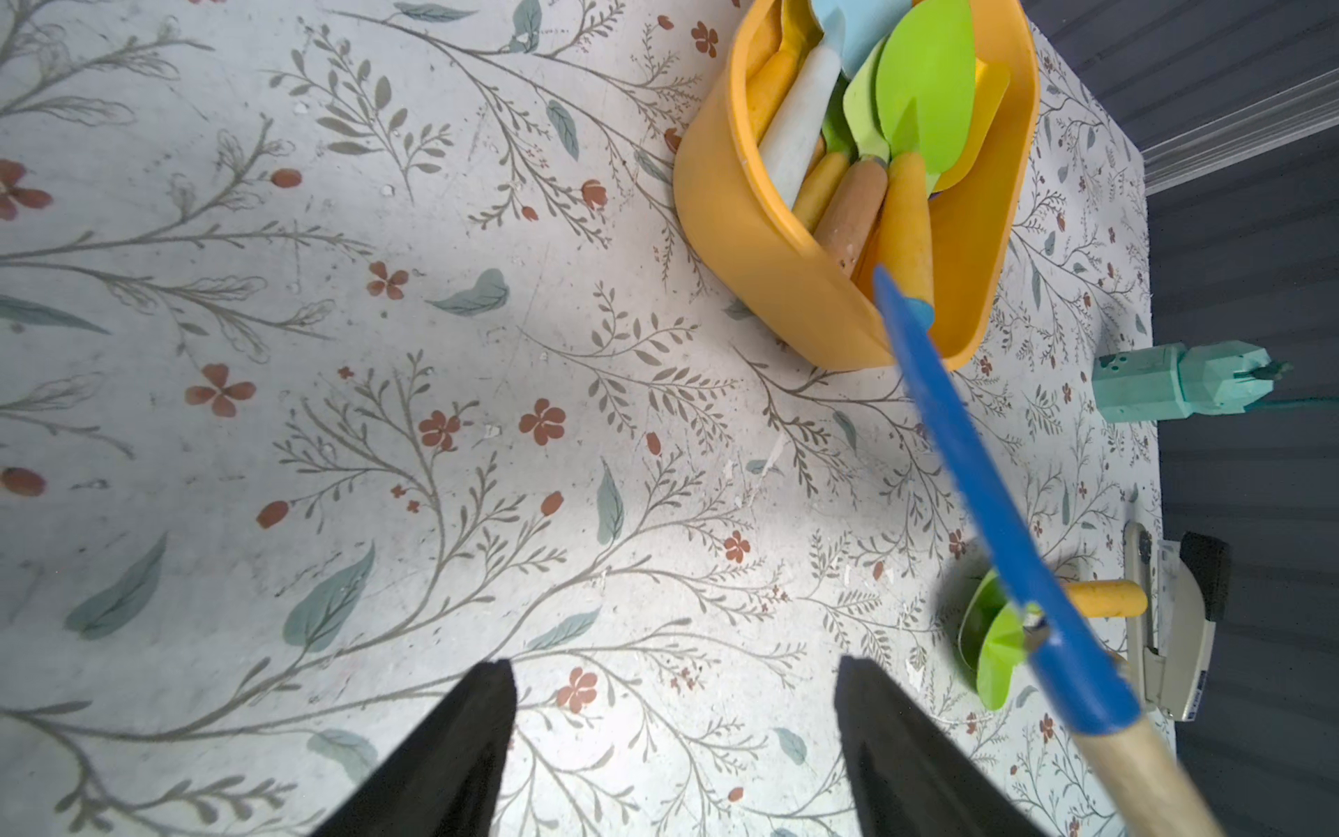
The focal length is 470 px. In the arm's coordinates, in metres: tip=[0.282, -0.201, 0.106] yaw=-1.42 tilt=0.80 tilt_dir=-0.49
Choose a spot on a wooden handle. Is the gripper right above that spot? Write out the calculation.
Wooden handle: pixel (1155, 803)
Where the gripper would land: (539, 598)
Offset right in the picture ≈ 0.109 m
Offset up in the picture ≈ -0.033 m
Picture right, in the arm's axes = (cos(yaw), sin(yaw)) = (cos(-1.42), sin(-1.42)) = (0.150, -0.989)
Picture up, in the arm's axes = (-sin(yaw), cos(yaw)) = (0.989, 0.150)
Move = offset right × picture right + offset up × picture up = 0.109 × (0.150, -0.989) + (-0.033) × (0.989, 0.150) = (-0.016, -0.113) m
Target = tip + move = (0.282, -0.201) + (-0.016, -0.113) = (0.266, -0.314) m
Length of the move = √((-0.016)² + (-0.113)²) = 0.114 m
Lined up (within 0.02 m)? 0.114 ≥ 0.02, so no
